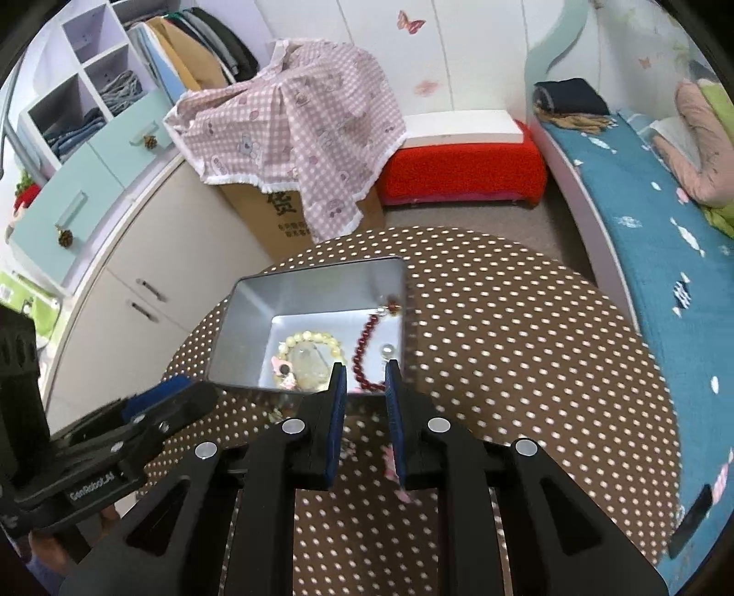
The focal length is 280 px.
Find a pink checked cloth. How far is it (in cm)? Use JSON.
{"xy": [317, 125], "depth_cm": 66.9}
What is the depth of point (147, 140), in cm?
63.5
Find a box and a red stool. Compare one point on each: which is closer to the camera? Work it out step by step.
Box: pixel (322, 299), depth ≈ 24.4 cm
Red stool: pixel (477, 170), depth ≈ 105.0 cm
Comparison: 24.4 < 105.0
Closer to the camera: box
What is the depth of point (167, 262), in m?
0.737
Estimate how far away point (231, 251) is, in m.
1.014
